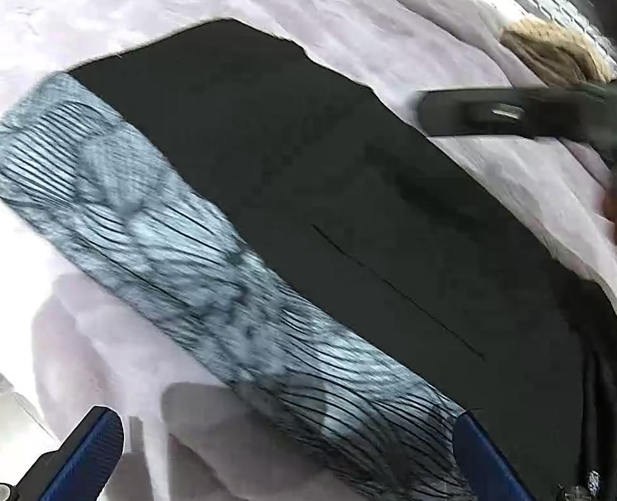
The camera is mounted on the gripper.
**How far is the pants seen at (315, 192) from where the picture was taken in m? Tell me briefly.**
About 0.143 m from the camera.

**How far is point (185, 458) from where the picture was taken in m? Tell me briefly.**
About 0.094 m from the camera.

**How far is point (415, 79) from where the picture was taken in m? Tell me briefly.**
About 0.281 m from the camera.

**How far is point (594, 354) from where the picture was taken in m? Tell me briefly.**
About 0.179 m from the camera.

